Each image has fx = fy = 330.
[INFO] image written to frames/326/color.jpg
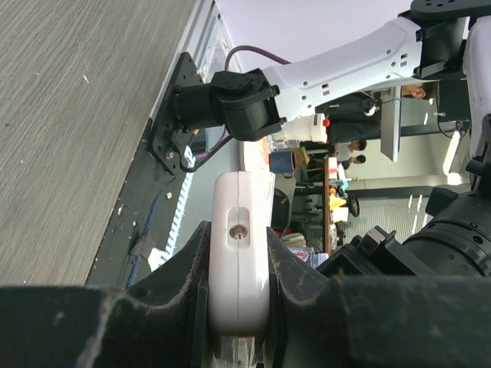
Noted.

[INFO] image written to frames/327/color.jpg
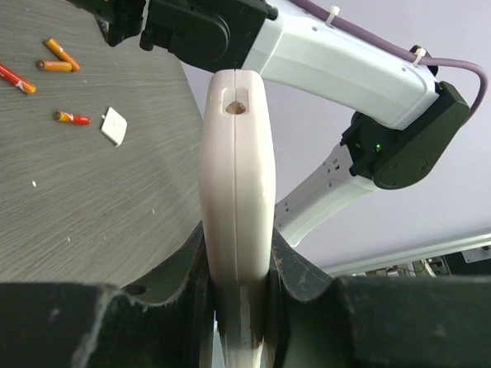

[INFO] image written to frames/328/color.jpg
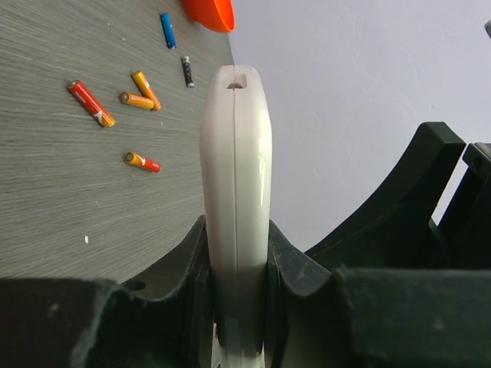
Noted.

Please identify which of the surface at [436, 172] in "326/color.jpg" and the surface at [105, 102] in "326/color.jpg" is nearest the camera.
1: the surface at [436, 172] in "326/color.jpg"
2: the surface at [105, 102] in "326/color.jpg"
2
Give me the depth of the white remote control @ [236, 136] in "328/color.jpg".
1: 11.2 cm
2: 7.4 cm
2
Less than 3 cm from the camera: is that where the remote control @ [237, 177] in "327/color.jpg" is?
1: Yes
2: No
2
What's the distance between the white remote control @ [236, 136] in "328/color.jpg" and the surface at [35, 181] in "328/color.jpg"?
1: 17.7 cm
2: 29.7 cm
1
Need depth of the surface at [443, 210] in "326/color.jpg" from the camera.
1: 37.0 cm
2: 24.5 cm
2
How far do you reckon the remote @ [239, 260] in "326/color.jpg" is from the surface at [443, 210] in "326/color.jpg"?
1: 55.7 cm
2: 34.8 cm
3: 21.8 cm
3
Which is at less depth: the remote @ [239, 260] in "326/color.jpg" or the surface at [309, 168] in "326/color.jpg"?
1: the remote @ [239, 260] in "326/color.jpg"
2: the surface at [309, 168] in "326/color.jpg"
1
